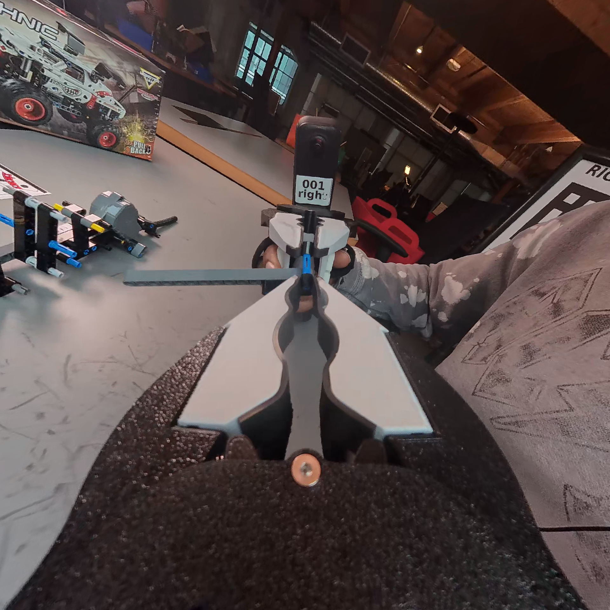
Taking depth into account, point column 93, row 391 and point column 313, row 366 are 18.8 centimeters apart.
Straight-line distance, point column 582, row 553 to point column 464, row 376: 13.3 centimeters.
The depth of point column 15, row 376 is 14.9 centimeters.
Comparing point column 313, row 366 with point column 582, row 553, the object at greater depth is point column 313, row 366.
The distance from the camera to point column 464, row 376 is 25.4 centimeters.
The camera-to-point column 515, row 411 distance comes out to 20.0 centimeters.
